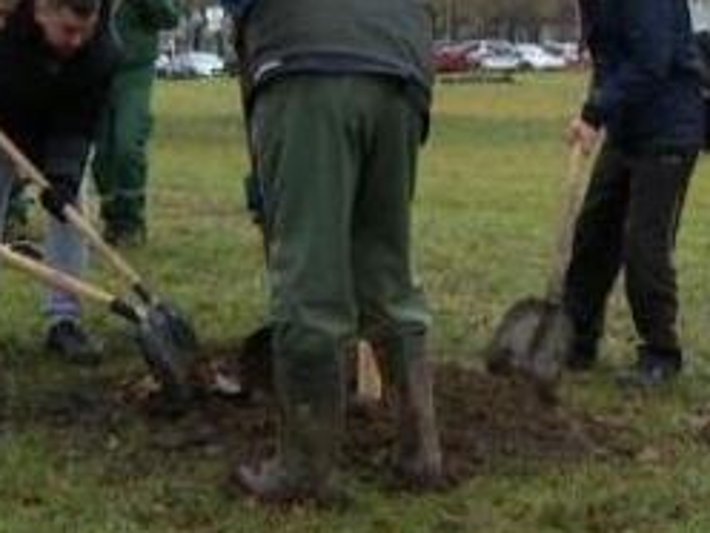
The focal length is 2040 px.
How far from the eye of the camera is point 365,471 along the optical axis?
18.5 feet

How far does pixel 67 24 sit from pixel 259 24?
133 centimetres

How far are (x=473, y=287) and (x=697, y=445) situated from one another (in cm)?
368

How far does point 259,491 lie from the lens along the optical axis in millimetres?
5311

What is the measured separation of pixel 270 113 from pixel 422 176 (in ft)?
47.9

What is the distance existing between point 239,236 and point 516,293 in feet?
9.02

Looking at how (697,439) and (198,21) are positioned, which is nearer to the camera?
(697,439)

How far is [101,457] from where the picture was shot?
582 cm

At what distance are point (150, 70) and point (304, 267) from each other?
6.18 metres

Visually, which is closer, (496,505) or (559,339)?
(496,505)

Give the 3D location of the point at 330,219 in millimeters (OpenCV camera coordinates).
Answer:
(-62, -120, 5160)

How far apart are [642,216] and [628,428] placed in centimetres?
105

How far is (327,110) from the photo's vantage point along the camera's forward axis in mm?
5136

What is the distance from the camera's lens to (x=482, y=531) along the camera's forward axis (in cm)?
508

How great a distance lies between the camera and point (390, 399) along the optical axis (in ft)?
19.1

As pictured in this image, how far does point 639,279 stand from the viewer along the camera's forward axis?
711 cm

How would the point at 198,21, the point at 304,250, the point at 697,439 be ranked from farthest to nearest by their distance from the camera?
the point at 198,21 > the point at 697,439 > the point at 304,250

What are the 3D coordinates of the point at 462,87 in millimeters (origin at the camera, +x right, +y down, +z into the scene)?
(2839, -4732, 53946)

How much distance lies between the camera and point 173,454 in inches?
230

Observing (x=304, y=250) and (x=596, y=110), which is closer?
(x=304, y=250)

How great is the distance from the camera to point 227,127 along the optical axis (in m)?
29.5

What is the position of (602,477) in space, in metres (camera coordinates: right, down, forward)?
(0.68, 0.58, 5.65)

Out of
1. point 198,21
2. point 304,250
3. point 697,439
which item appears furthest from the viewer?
point 198,21
